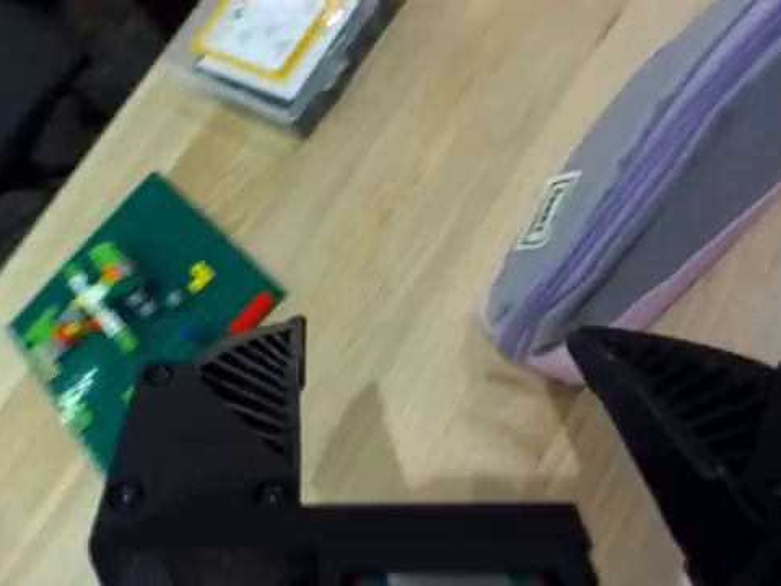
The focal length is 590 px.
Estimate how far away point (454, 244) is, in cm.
35.0
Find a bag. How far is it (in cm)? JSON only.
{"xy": [669, 194], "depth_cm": 24.7}
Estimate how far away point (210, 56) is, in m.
0.43
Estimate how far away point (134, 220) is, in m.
0.44
